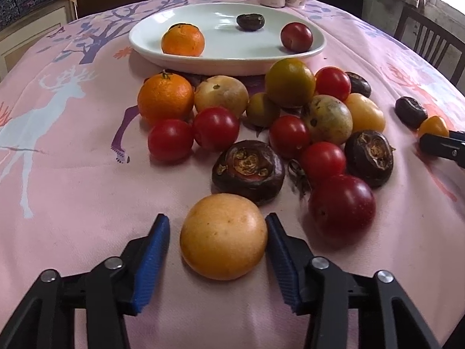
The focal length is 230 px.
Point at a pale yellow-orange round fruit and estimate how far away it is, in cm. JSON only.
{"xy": [224, 229], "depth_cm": 9.6}
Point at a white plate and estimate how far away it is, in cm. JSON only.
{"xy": [233, 51], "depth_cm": 26.0}
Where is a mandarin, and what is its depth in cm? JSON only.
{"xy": [167, 95], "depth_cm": 15.7}
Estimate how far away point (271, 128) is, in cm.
15.1
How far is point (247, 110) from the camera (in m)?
0.17
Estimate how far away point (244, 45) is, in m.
0.27
